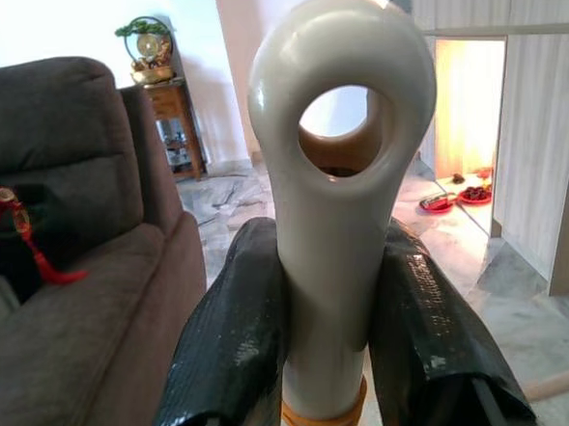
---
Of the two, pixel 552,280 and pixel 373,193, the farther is pixel 552,280.
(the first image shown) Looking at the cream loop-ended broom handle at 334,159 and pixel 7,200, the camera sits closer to the cream loop-ended broom handle at 334,159.
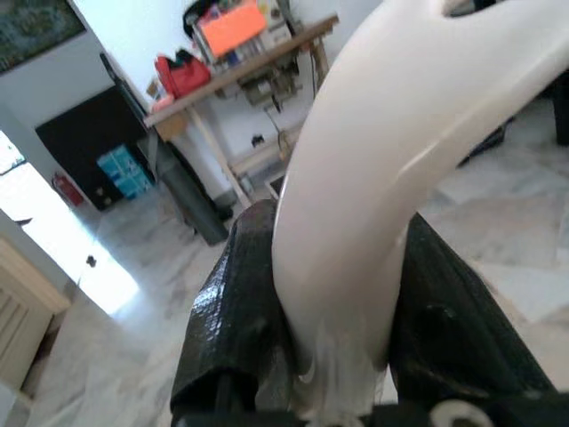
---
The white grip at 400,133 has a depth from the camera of seven centimetres.
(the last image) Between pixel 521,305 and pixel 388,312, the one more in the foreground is pixel 388,312.
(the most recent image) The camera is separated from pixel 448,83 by six centimetres.
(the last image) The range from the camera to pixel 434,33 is six centimetres.
